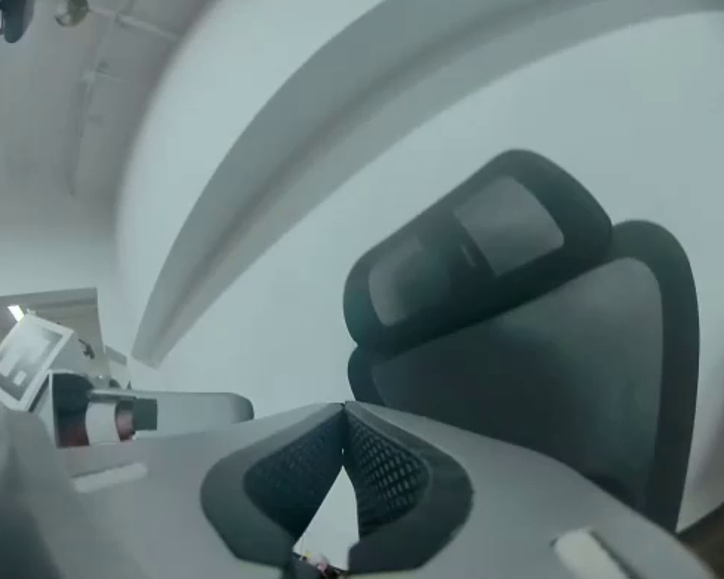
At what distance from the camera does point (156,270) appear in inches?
Roughly 24.1 inches.
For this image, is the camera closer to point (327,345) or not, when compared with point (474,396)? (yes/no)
No.
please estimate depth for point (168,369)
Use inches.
Roughly 42.5 inches.
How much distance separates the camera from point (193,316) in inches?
Roughly 32.4 inches.
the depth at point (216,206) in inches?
Roughly 20.7 inches.
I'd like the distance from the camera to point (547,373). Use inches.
Roughly 9.5 inches.
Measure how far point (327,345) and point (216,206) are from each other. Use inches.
Roughly 19.0 inches.
